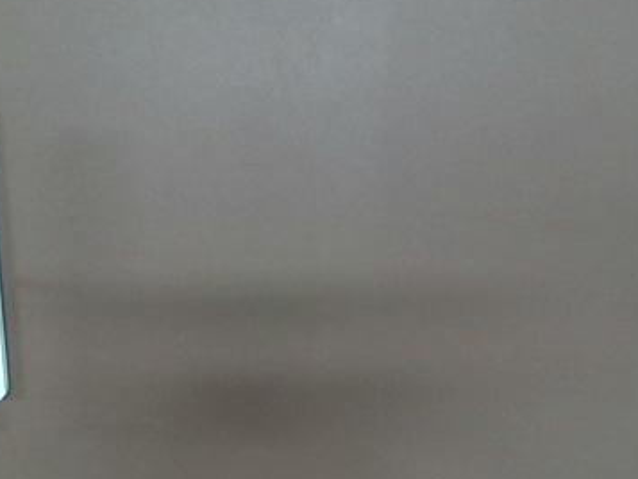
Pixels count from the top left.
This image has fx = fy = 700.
Q1. I'd like the distance from the camera to point [220, 403].
[A] 570 millimetres
[B] 328 millimetres
A1. [A]

Q2. How far away does point [268, 352] sit from the point where this was shot?
[A] 565 millimetres
[B] 204 millimetres
[C] 340 millimetres
[D] 941 millimetres
A2. [A]

Q3. Let me know the depth of point [486, 177].
[A] 997 millimetres
[B] 551 millimetres
A3. [B]

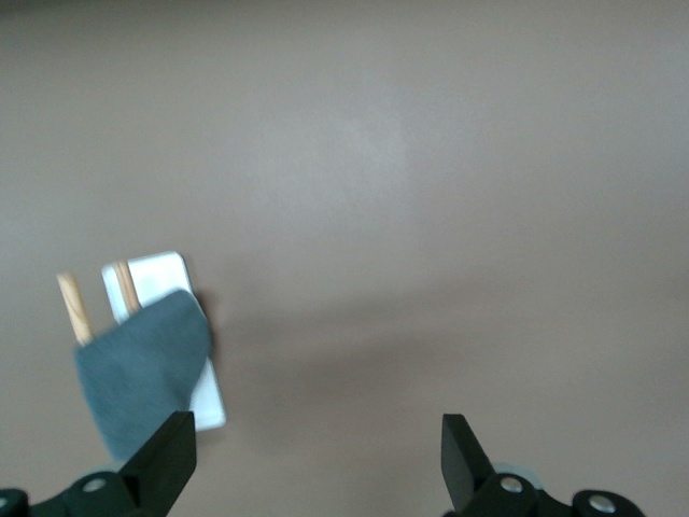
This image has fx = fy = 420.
Q4. I'd like the distance from the camera to point [350, 493].
[A] 580 millimetres
[B] 1095 millimetres
A4. [A]

Q5. How far away does point [335, 363] sit from the point where this was shot?
[A] 253 millimetres
[B] 837 millimetres
[C] 561 millimetres
[D] 377 millimetres
A5. [C]

Q6. Let me know the depth of point [292, 336].
[A] 151 millimetres
[B] 558 millimetres
[C] 79 millimetres
[D] 291 millimetres
A6. [B]

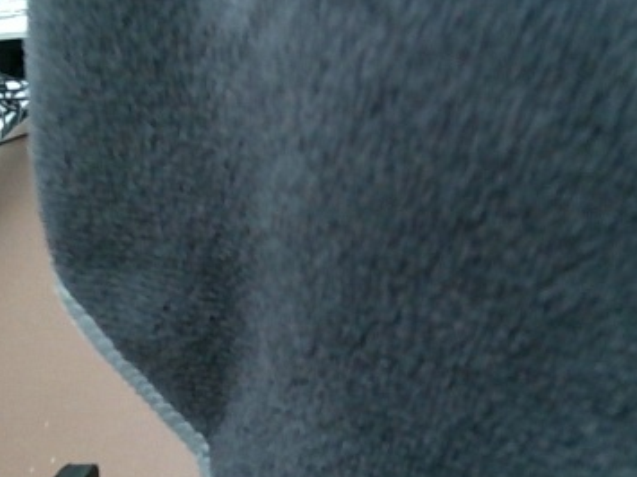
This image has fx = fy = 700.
Q7. I'd like the distance from the camera to point [594, 122].
[A] 88 millimetres
[B] 238 millimetres
[C] 392 millimetres
[D] 144 millimetres
A7. [A]

Q8. How far away does point [244, 415] sit from the point where this was shot?
[A] 245 millimetres
[B] 133 millimetres
A8. [B]

Q9. Let me know the depth of point [243, 178].
[A] 239 millimetres
[B] 117 millimetres
[C] 489 millimetres
A9. [B]

